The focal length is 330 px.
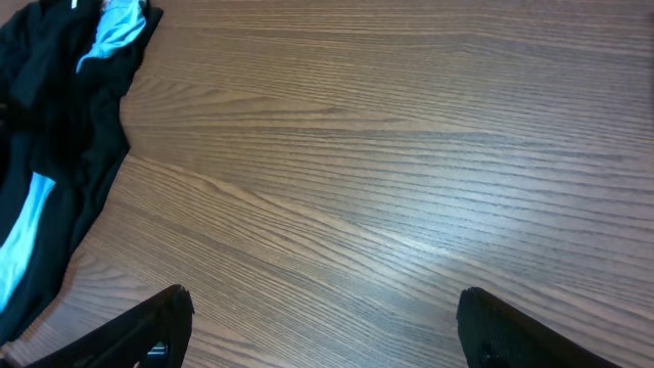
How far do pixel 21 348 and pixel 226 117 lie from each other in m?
0.488

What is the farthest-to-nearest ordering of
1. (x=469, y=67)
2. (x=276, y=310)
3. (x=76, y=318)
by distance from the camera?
1. (x=76, y=318)
2. (x=276, y=310)
3. (x=469, y=67)

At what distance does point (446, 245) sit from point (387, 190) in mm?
78

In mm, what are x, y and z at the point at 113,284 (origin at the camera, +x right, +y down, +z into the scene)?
(-297, 144, 464)

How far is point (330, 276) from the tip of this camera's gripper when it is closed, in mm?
265

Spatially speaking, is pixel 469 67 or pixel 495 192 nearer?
pixel 495 192

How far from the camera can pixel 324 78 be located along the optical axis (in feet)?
1.306

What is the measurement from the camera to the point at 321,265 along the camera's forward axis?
35.8cm

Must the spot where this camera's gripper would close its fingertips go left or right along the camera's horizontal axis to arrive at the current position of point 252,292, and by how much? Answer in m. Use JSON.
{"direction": "left", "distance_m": 0.082}

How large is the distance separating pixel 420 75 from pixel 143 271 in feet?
1.417

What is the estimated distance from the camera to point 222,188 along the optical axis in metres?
0.424

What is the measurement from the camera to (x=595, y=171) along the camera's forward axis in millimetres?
282

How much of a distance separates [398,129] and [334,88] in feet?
0.306

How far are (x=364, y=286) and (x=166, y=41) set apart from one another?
0.472 metres

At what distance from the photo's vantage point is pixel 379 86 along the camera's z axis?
37.1 cm

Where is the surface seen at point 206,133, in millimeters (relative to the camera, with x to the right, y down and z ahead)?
(-159, -67, 450)

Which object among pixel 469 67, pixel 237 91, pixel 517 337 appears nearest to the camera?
pixel 517 337

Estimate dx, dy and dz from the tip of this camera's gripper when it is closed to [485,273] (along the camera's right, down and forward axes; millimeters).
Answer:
(147, 47, 204)

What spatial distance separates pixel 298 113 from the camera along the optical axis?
402mm

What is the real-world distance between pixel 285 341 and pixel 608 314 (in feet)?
0.959

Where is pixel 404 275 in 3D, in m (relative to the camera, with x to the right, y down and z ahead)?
(0.079, 0.091, 0.325)

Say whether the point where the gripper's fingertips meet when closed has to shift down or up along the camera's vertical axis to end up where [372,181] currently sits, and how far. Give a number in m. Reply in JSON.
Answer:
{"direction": "up", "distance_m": 0.036}

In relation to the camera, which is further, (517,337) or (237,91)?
(237,91)

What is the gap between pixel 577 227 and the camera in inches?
11.01

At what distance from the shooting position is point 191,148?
0.455 metres

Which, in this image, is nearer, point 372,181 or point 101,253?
point 372,181

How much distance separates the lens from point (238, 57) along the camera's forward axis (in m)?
0.455
